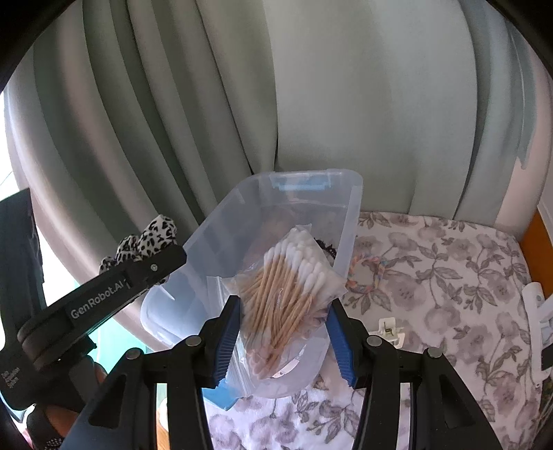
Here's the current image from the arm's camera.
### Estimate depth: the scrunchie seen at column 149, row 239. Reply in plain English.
The distance from the camera to the scrunchie seen at column 149, row 239 is 13.2 cm.

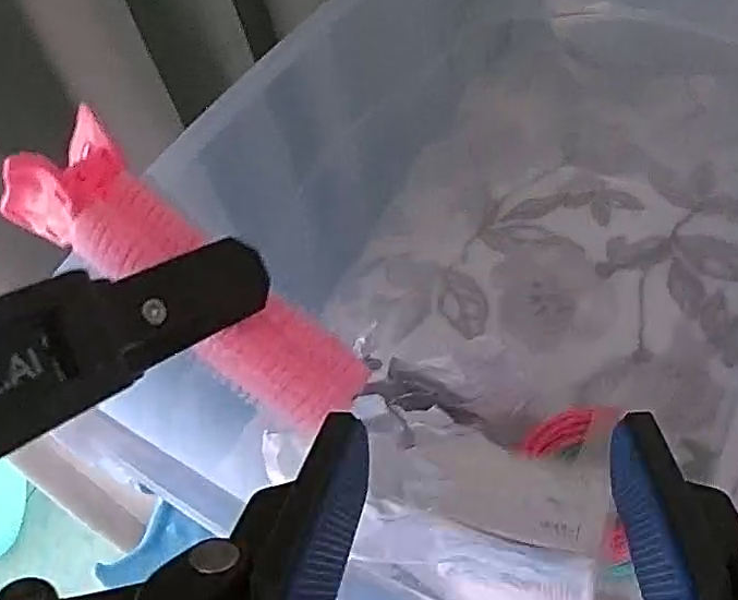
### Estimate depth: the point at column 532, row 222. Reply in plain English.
The distance from the camera to the point at column 532, row 222 is 37.1 cm.

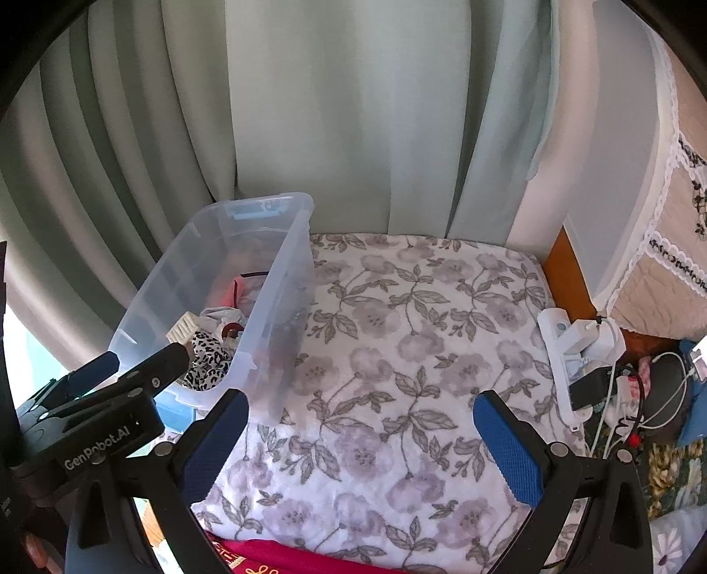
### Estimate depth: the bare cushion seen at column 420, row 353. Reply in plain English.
The distance from the camera to the bare cushion seen at column 420, row 353 is 36.8 cm.

